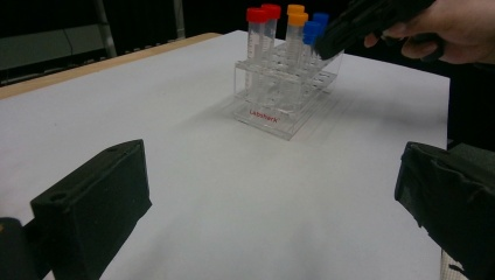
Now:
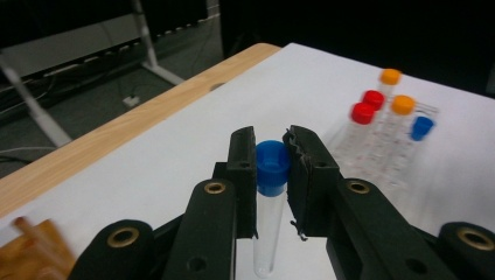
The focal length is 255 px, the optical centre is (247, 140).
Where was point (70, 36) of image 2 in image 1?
[27, 40]
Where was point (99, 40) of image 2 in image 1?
[60, 47]
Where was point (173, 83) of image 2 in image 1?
hidden
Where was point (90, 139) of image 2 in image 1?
[13, 88]
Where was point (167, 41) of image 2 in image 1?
hidden
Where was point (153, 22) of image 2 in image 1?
[120, 36]
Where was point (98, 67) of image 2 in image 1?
hidden
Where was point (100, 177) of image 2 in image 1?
[11, 106]
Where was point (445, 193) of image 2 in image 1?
[353, 119]
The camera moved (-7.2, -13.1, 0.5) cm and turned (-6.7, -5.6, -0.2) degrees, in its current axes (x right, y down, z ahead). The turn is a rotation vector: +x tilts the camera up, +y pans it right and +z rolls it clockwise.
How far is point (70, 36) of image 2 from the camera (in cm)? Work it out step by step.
Match in image 1: (27, 40)
Lens distortion: small
With the camera's turn undone = (27, 40) rotated by (6.7, 5.6, 0.2) degrees = (58, 12)
Parallax in y = 12 - 36 = -24 px
Pixels from centre = 12 - 140 = -128 px
Depth = (focal length · move down - pixels from centre · move ahead) / parallax = (255 · (-13.1) - (-128) · 0.5) / (-24) = (-3340.5 - (-64)) / (-24) = -3276.5 / (-24) = 136.5 cm
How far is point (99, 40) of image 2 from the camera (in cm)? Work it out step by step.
Match in image 1: (60, 47)
Lens distortion: small
With the camera's turn undone = (60, 47) rotated by (6.7, 5.6, 0.2) degrees = (88, 18)
Parallax in y = 18 - 40 = -22 px
Pixels from centre = 18 - 140 = -122 px
Depth = (focal length · move down - pixels from centre · move ahead) / parallax = (255 · (-13.1) - (-122) · 0.5) / (-22) = (-3340.5 - (-61)) / (-22) = -3279.5 / (-22) = 149.1 cm
